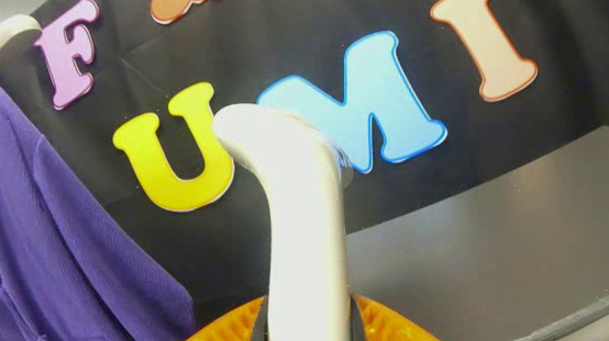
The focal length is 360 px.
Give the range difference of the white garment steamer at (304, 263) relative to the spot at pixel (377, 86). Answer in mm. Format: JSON {"result_mm": -594}
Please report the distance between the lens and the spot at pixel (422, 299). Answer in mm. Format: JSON {"result_mm": 297}
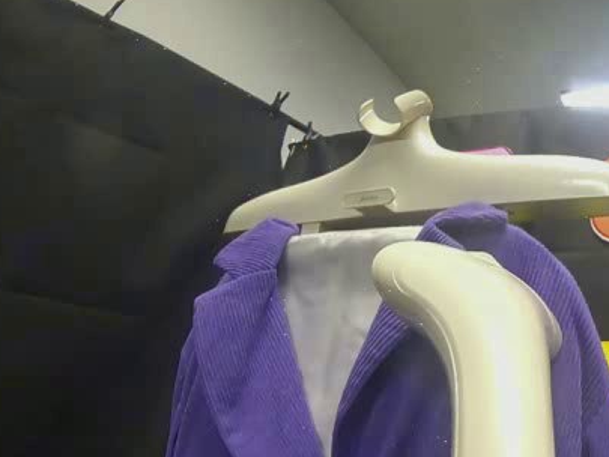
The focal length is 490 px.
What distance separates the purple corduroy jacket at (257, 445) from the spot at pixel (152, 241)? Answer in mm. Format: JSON {"result_mm": 795}
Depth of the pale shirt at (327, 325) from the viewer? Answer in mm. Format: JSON {"result_mm": 341}
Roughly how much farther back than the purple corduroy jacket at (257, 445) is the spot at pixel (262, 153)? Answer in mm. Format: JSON {"result_mm": 1066}
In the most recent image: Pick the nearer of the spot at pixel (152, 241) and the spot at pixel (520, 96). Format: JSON {"result": "spot at pixel (152, 241)"}
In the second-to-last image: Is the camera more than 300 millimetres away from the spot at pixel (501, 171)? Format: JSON {"result": true}
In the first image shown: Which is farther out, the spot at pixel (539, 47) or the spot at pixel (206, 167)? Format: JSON {"result": "spot at pixel (206, 167)"}
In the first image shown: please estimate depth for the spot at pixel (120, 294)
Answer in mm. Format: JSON {"result_mm": 287}
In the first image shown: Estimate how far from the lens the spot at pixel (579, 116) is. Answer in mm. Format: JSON {"result_mm": 606}
